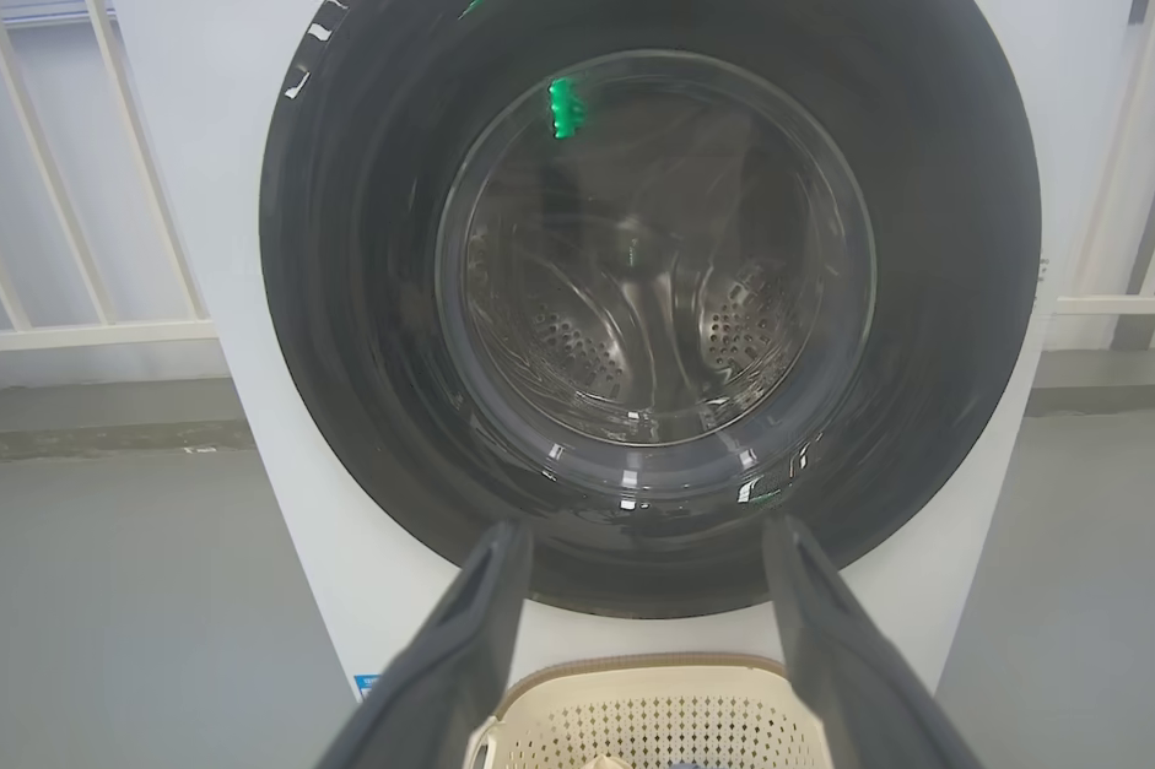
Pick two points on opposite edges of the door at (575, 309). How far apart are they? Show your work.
True span ~ 46.3 cm
Edge pixels: (270, 309), (1027, 309)
Span in the image = 1027 - 270 = 757 px
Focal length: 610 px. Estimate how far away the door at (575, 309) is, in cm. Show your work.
Depth = focal length * true span / span in the image = 610 * 46.3 / 757 = 37.3 cm
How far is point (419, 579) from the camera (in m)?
0.492
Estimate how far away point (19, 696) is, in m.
0.648
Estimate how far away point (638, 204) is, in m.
0.413
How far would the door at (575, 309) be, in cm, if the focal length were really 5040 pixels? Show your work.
Depth = focal length * true span / span in the image = 5040 * 46.3 / 757 = 308.3 cm
